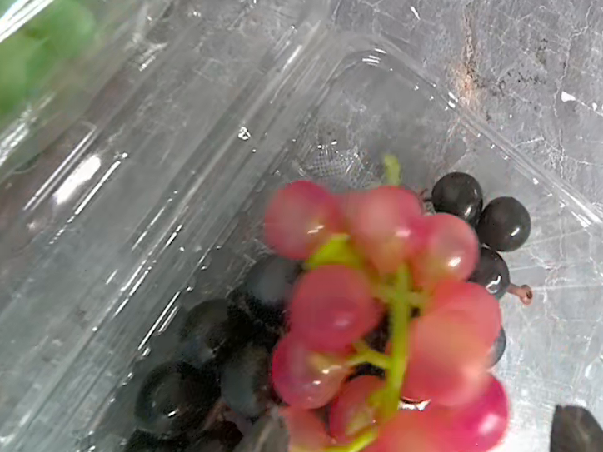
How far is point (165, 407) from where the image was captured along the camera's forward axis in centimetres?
17.2

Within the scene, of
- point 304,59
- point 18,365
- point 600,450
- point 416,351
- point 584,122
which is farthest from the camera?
point 584,122

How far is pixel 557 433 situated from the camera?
0.298 ft

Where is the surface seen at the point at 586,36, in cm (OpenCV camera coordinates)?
(14.4, -9.0, 25.2)

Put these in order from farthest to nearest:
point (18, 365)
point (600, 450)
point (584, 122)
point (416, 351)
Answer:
point (584, 122) > point (18, 365) > point (416, 351) > point (600, 450)

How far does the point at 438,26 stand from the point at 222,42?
0.09 metres

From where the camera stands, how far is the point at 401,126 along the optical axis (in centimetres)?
22.3

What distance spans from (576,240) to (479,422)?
141 millimetres

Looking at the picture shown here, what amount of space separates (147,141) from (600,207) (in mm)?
194

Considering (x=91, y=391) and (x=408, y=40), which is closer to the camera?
(x=91, y=391)

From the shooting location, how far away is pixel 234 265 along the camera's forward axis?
8.03 inches

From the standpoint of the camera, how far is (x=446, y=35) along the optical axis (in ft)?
0.77

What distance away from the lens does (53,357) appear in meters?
0.19

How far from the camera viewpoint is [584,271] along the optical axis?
234mm

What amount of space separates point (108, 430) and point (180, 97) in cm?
10.0

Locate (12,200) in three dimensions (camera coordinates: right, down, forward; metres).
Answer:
(-0.084, -0.009, 0.193)

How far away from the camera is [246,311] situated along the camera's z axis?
17.6 centimetres

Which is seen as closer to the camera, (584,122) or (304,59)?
(304,59)

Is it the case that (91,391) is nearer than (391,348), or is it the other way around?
(391,348)

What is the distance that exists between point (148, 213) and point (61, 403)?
55 millimetres

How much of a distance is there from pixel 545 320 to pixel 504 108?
8.8cm

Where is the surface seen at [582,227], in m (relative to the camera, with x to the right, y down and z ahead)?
(0.128, 0.001, 0.237)

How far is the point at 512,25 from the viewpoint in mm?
242
